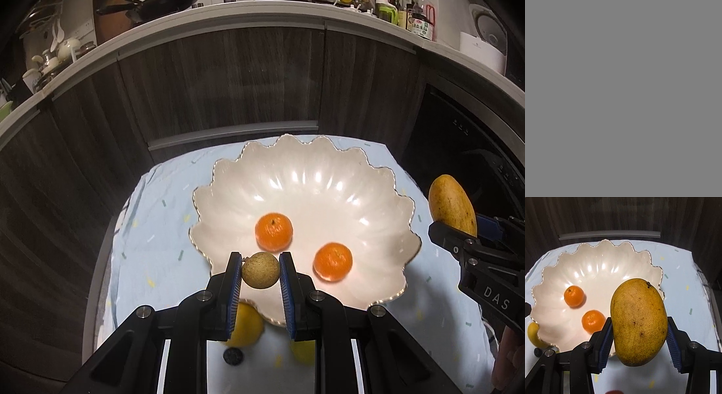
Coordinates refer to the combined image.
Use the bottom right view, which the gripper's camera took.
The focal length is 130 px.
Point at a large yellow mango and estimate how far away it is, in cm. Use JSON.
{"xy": [638, 322], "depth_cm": 9.3}
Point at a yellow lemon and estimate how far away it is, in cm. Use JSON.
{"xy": [532, 335], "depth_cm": 17.1}
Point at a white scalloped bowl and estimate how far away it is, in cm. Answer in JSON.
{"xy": [604, 265], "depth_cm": 32.8}
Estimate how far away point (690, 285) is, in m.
0.30
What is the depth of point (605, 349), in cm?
7.7
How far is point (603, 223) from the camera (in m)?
0.57
